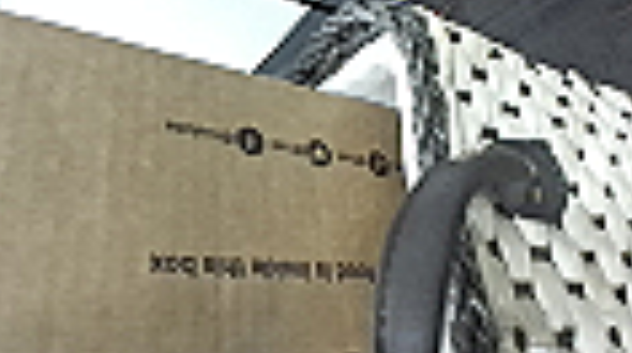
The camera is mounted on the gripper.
- Say whether the spot at (506, 66) sits closer to the lens than the spot at (50, 120) does. Reply YES or NO.
- NO
- Which one is farther, camera-wise: the spot at (372, 179) or the spot at (136, 200)? Reply in plain English.
- Farther: the spot at (372, 179)
- From where this photo was taken, how far away is the spot at (34, 270)? Reply in plain English.
- Estimated at 16.4 cm.
- Which is nearer in depth, the spot at (388, 136) or the spot at (131, 221)? Reply in plain English.
- The spot at (131, 221) is in front.
- Distance of the spot at (372, 179) relative to the spot at (34, 270)? Reply in plain English.
- I get 16.5 cm.
